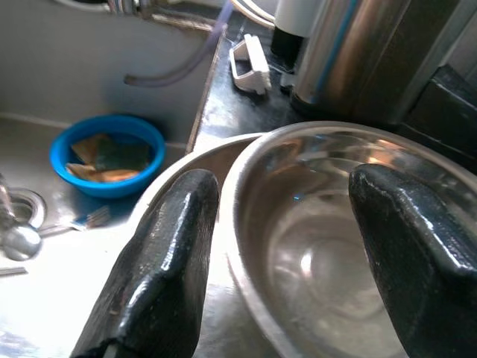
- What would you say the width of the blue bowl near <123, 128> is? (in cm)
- 15.6 cm
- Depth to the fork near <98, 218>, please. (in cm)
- 40.7 cm
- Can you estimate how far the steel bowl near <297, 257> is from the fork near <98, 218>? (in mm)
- 336 mm
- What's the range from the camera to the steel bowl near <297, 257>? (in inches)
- 6.1 in
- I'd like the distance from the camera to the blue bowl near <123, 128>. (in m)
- 0.481 m
